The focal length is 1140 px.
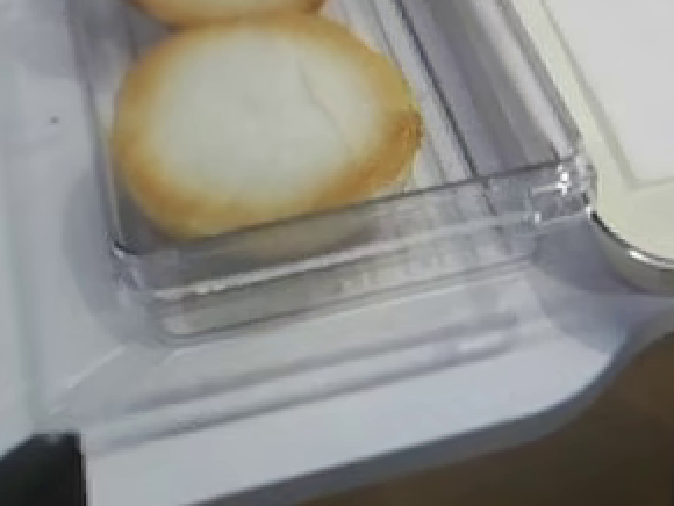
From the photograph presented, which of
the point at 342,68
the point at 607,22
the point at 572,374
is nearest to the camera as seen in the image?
the point at 572,374

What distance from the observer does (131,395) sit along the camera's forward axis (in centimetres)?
33.1

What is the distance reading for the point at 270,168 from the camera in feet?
1.106

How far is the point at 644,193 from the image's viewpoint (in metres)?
0.367

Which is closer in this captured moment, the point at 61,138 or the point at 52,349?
the point at 52,349

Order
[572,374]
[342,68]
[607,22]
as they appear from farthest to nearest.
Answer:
[607,22], [342,68], [572,374]

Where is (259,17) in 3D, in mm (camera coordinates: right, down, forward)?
(-25, -76, 373)

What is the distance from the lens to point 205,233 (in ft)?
1.062

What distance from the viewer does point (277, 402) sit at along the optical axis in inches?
12.89

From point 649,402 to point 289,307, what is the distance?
101.0cm

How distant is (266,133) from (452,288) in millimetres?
74

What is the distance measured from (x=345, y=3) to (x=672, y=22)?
4.74 inches

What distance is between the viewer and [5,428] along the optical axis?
1.072ft

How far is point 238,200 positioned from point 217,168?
1.3 cm

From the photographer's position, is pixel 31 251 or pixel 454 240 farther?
pixel 31 251

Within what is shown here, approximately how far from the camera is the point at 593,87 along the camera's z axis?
40.0 cm

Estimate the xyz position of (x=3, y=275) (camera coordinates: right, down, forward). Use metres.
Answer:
(-0.104, 0.007, 0.360)

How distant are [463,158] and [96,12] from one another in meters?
0.154

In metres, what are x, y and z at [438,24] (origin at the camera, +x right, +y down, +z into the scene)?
(0.037, -0.084, 0.420)

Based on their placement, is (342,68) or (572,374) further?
(342,68)

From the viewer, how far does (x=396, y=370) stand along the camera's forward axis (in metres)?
0.332

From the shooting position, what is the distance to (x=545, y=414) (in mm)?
324
